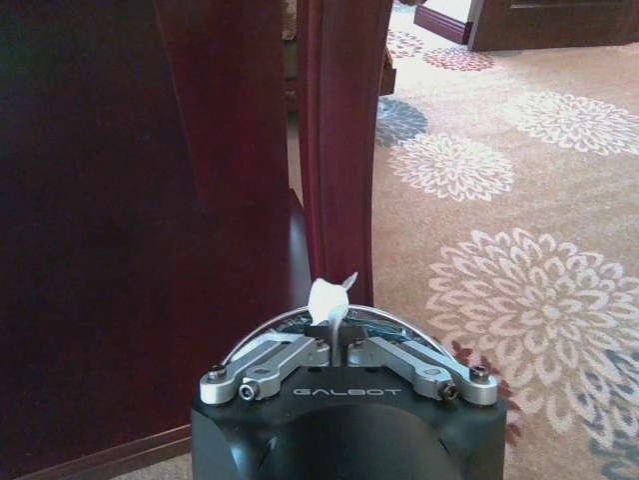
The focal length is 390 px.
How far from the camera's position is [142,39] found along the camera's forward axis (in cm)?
56.3

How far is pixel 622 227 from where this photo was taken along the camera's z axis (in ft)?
2.740

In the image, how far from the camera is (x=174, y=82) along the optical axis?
610mm

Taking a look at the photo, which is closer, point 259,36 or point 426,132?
point 259,36

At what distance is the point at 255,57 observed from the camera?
2.046 feet

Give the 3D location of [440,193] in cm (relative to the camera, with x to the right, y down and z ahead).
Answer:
(30.0, -11.5, 93.2)

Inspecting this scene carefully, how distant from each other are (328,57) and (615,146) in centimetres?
116.4

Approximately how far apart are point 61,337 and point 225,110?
43.6 centimetres

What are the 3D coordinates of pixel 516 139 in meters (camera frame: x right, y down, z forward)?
(0.586, -0.297, 1.127)

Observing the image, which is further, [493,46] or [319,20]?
[493,46]

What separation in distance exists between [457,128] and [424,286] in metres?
0.664

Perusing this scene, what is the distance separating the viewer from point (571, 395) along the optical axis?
55.0 centimetres

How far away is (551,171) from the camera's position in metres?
1.001

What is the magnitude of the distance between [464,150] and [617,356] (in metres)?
0.650

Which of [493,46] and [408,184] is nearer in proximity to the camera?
[408,184]

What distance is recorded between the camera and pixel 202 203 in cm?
76.1

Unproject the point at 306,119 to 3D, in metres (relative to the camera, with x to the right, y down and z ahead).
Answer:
(-0.008, -0.108, 0.346)

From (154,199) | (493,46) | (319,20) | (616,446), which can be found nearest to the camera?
(319,20)

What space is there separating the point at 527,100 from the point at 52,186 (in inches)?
55.16

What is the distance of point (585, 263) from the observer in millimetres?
753

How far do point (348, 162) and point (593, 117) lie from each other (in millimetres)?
1258

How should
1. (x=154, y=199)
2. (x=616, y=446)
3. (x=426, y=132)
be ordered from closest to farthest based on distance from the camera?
(x=616, y=446), (x=154, y=199), (x=426, y=132)

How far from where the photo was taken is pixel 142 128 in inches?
25.26
